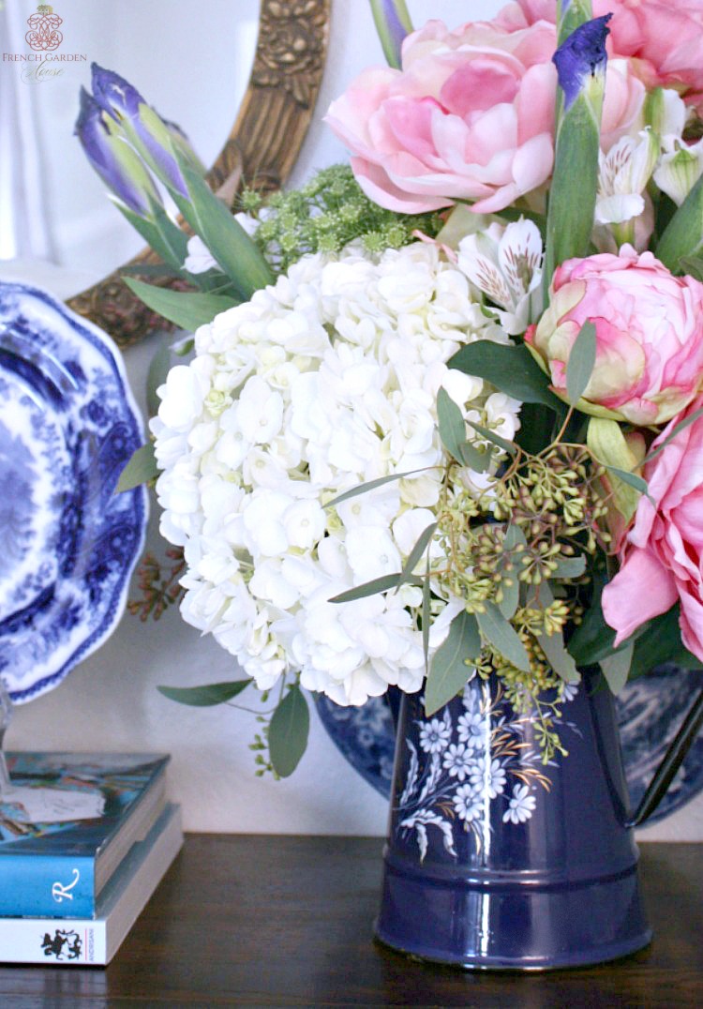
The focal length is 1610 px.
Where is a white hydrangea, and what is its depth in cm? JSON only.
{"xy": [317, 445], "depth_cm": 73.1}
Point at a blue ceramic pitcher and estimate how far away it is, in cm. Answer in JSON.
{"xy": [516, 834], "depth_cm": 80.2}
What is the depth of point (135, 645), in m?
1.06
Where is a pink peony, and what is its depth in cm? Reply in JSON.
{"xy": [463, 118], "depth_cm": 77.2}
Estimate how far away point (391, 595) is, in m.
0.73
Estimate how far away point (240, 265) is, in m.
0.83
